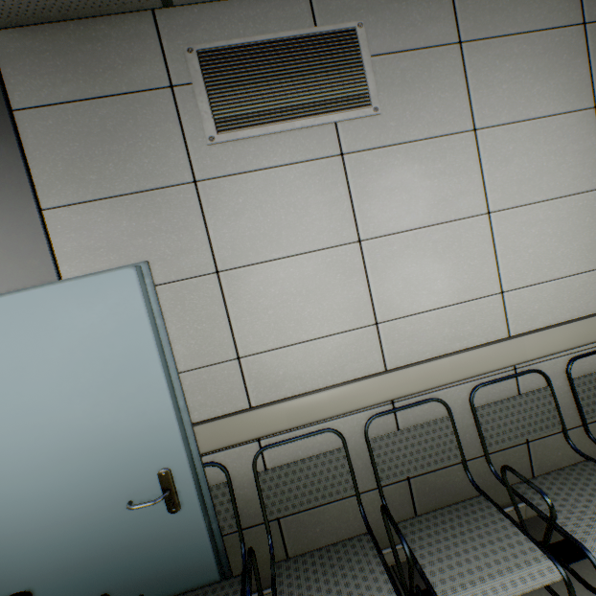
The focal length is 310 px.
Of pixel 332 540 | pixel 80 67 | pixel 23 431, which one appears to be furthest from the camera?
pixel 332 540

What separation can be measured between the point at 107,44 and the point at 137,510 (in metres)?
2.30

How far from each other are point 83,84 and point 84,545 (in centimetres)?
227

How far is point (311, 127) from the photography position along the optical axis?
1.68 metres

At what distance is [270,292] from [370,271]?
0.58 m

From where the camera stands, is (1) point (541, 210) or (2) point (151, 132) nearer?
(2) point (151, 132)

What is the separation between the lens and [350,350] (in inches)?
70.0

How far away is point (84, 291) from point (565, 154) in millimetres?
2786

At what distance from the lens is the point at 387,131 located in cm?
174

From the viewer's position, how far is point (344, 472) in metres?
1.71

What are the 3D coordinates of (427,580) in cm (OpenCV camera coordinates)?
(55, 119, 129)

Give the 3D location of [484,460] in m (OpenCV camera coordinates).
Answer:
(1.17, 1.02, 1.93)

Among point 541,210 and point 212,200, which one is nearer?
point 212,200

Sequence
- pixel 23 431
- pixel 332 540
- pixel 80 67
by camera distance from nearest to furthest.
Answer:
pixel 23 431 → pixel 80 67 → pixel 332 540

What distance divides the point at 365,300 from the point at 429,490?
4.10ft

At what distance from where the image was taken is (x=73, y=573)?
1484 mm

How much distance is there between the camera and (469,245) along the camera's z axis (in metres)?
1.84

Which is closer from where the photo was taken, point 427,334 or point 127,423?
point 127,423

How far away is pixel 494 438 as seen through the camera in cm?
182

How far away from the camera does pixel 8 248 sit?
149 cm

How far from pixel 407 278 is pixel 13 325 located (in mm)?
1997

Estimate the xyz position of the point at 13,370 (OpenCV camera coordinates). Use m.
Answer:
(-1.31, 0.33, 1.40)

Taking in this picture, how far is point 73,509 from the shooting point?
57.5 inches
